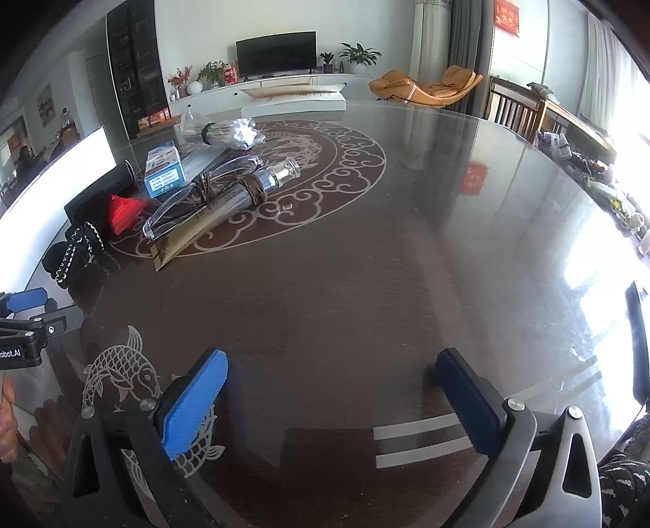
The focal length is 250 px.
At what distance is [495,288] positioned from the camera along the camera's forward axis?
0.461 feet

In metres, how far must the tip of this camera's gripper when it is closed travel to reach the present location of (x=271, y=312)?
0.037

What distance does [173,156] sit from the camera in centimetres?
20.9

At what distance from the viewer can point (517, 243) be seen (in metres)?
0.169

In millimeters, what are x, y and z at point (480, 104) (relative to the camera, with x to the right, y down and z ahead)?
(1430, -1649, 1600)

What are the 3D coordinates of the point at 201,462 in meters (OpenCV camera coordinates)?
(-0.059, 0.084, 0.081)

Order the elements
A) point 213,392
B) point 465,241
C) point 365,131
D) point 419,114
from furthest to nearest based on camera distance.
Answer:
point 419,114, point 365,131, point 465,241, point 213,392

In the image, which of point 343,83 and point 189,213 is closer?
point 189,213

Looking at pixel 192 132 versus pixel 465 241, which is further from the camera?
pixel 192 132

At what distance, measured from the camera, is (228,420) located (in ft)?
0.315

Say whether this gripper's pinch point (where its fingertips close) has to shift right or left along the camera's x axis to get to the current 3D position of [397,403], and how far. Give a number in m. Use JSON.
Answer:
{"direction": "right", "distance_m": 0.030}

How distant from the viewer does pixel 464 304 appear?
0.438ft

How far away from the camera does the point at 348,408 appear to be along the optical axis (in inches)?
3.99

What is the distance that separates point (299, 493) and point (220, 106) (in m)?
3.193

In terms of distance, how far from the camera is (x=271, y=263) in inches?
6.12

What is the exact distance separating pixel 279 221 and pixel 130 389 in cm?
15.5

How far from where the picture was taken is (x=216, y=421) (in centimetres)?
9.5

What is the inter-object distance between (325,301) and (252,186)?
10.8cm

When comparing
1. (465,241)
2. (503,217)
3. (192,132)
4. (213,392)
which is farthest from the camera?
(192,132)

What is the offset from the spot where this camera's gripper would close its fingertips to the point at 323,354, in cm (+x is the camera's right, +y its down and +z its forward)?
(-0.4, 0.0, -1.1)

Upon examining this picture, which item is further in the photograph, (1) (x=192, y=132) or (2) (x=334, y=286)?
(1) (x=192, y=132)

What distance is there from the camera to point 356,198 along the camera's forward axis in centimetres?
20.0

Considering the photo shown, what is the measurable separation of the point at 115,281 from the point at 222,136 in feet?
0.645

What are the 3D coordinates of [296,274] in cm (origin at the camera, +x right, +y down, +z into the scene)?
(-2.0, -0.3, 15.0)

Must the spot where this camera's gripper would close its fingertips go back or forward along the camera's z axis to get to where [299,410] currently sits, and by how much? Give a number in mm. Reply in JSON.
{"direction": "back", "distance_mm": 28}

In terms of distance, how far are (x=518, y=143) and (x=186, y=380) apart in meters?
0.687

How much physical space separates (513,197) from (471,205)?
87mm
